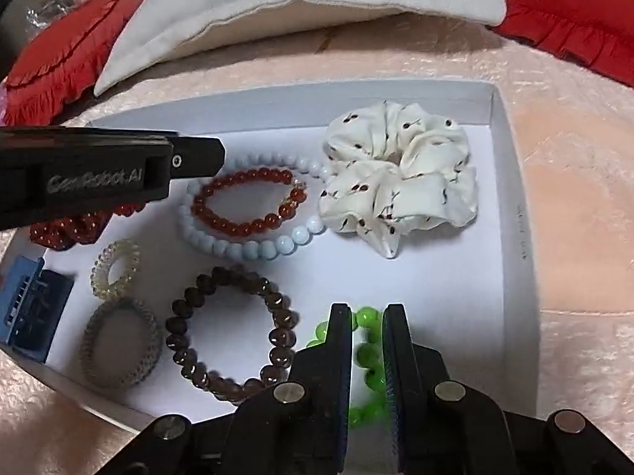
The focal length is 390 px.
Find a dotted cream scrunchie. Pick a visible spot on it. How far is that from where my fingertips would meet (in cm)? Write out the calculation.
Where the fingertips would meet: at (361, 325), depth: about 12.9 cm
Dotted cream scrunchie: at (398, 162), depth: about 18.9 cm
Forward = object depth - fingertip depth = 18.9 - 12.9 = 6.0 cm
Right of the fingertips: about 1.9 cm
Down from the fingertips: about -6.4 cm
Distance = sqrt(forward^2 + right^2 + down^2) = sqrt(6.0^2 + 1.9^2 + (-6.4)^2) = 9.0 cm
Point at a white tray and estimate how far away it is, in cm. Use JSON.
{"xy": [465, 287], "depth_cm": 16.9}
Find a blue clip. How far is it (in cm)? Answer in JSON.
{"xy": [32, 295], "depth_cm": 18.4}
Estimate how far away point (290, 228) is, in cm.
20.3
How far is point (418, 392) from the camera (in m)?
0.081
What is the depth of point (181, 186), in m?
0.239
